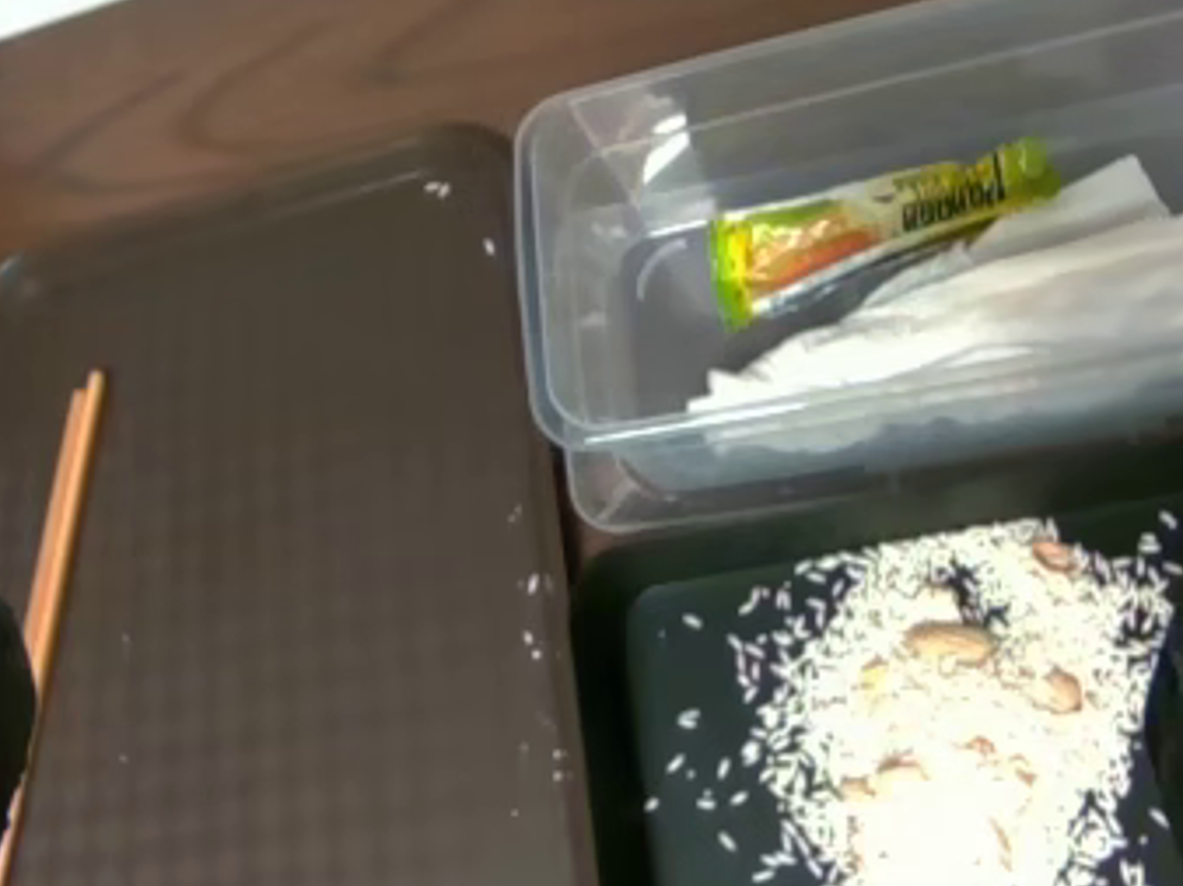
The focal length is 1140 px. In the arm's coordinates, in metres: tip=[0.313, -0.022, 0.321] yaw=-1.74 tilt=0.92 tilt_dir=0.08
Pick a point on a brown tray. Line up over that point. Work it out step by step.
Brown tray: pixel (309, 765)
Where the gripper would land: (875, 809)
Error right in the image ≈ -0.210 m
Error up in the image ≈ 0.015 m
Image right, in the arm's axes = (cos(yaw), sin(yaw)) = (cos(-1.74), sin(-1.74)) = (-0.168, -0.986)
Image up, in the arm's axes = (-sin(yaw), cos(yaw)) = (0.986, -0.168)
Move = error right · image right + error up · image up = -0.210 · (-0.168, -0.986) + 0.015 · (0.986, -0.168) = (0.050, 0.205) m
Target = tip + move = (0.313, -0.022) + (0.050, 0.205) = (0.363, 0.183) m
Distance to move = √(0.050² + 0.205²) = 0.211 m
Lined up already (within 0.02 m)? 0.211 ≥ 0.02, so no
